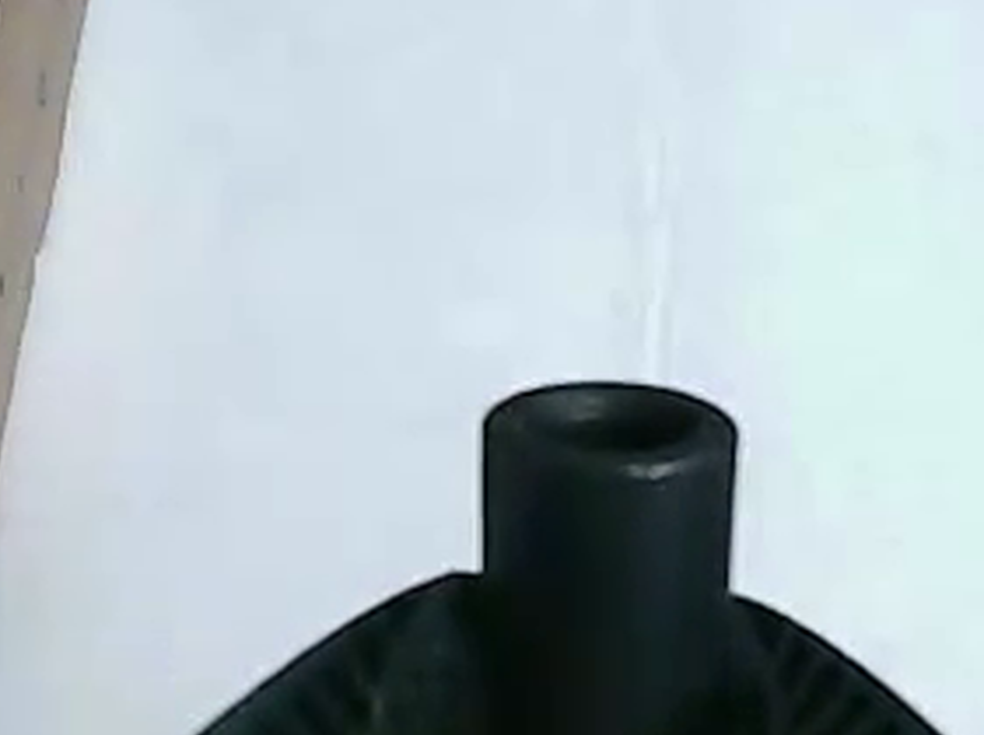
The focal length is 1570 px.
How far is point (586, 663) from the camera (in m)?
0.126
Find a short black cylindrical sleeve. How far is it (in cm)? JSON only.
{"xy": [607, 635], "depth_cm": 12.5}
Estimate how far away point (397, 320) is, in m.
0.337
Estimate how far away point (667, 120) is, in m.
0.375
